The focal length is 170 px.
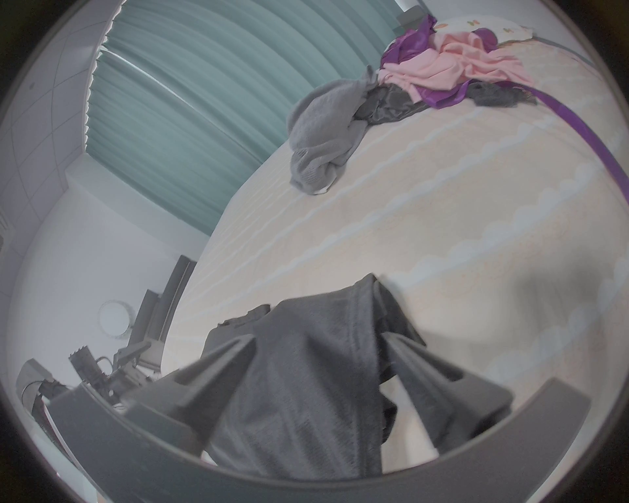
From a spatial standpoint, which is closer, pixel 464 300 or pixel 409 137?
pixel 464 300

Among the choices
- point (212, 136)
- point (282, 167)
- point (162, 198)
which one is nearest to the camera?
point (282, 167)

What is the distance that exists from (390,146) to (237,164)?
5.710ft

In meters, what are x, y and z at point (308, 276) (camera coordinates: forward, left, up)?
(0.190, 0.007, -0.027)

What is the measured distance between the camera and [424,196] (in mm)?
134

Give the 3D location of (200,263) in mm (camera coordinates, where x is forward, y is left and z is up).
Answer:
(852, 644, -64)

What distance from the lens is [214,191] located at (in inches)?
70.16

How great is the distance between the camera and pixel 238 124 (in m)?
1.18

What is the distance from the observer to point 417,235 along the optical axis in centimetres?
12.3

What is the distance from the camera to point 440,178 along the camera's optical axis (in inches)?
5.06

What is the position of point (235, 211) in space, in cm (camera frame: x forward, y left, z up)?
(80.9, 40.2, 20.8)

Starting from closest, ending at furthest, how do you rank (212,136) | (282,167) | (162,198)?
(282,167)
(212,136)
(162,198)

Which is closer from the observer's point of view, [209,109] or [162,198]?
[209,109]

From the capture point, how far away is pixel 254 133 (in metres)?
1.25

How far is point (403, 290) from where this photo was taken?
11.3 cm

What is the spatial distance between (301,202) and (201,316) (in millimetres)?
413

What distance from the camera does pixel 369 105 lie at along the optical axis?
251 millimetres

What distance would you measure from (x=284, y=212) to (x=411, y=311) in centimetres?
28.5

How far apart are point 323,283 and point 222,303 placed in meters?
0.28

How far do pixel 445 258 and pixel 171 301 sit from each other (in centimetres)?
266.2

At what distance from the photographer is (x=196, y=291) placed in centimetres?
59.6

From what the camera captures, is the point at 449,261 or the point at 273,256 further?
the point at 273,256

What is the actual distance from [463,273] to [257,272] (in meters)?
0.28
